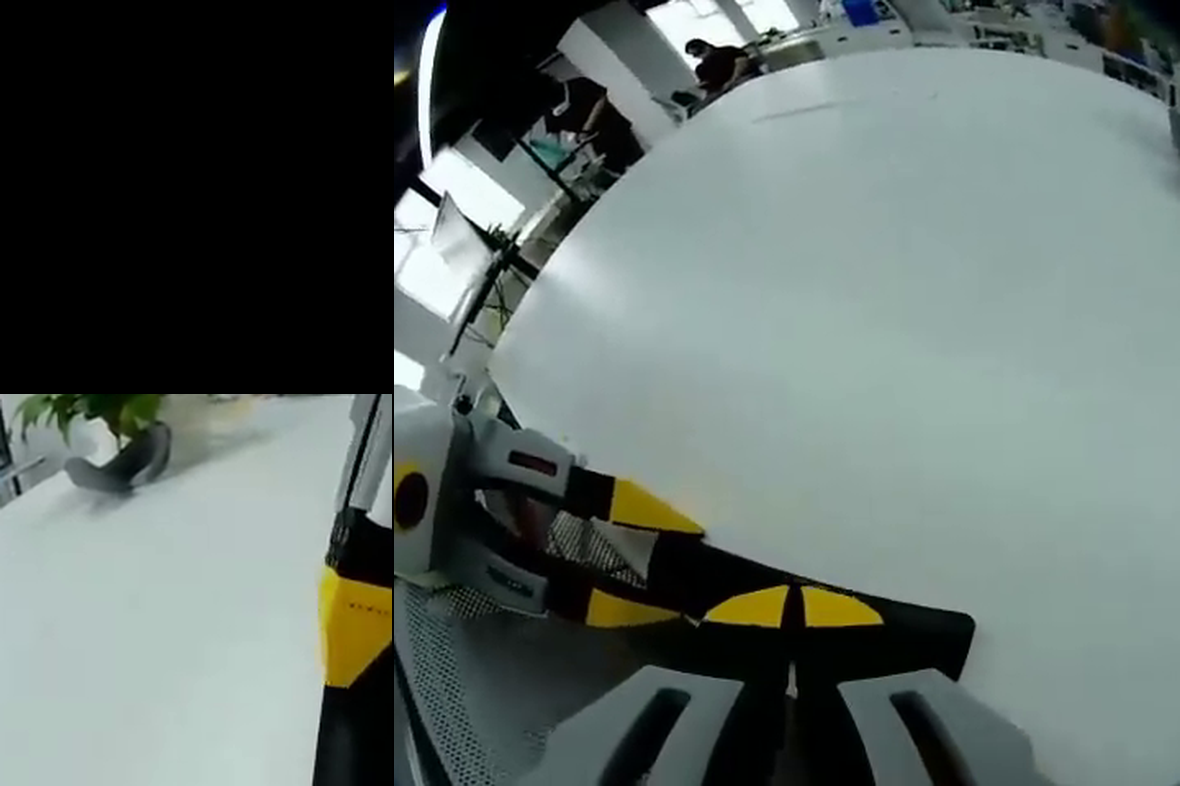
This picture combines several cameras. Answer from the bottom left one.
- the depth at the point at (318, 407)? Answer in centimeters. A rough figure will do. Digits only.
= 98
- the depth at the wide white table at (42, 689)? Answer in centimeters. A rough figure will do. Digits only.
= 24
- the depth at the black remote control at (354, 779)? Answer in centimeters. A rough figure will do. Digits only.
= 11
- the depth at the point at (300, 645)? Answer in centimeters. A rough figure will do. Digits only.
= 19
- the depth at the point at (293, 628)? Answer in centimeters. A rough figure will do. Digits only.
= 21
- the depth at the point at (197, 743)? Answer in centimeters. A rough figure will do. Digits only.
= 16
